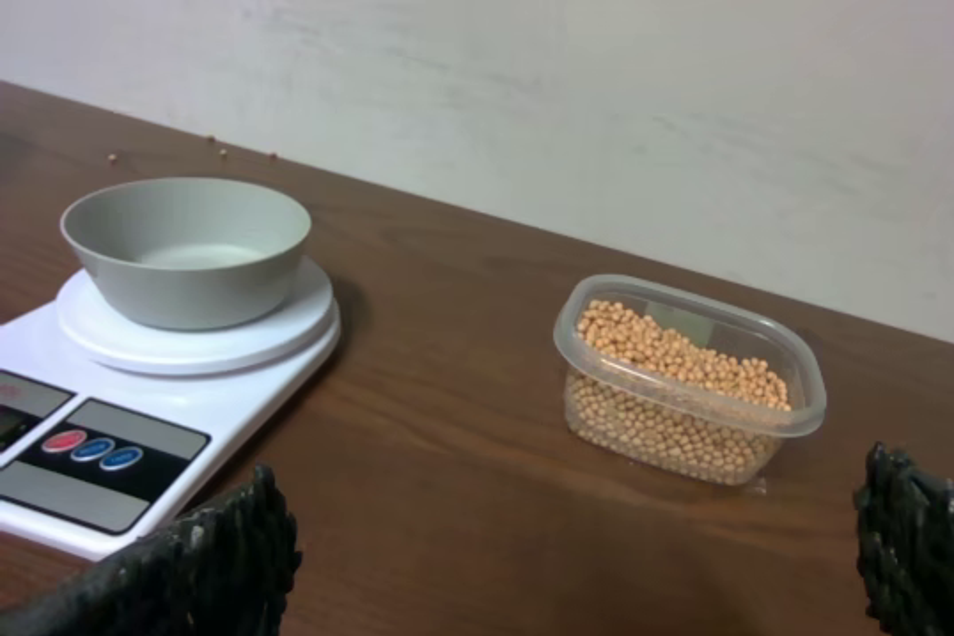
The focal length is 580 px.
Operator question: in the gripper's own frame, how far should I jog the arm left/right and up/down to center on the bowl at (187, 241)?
left: 24.1 cm / down: 3.7 cm

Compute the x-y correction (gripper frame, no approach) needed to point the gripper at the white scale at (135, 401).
left: 21.1 cm / down: 8.4 cm

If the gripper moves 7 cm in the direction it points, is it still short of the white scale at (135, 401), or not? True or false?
true

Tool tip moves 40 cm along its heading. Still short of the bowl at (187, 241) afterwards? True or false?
false

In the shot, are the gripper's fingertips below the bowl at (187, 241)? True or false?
true

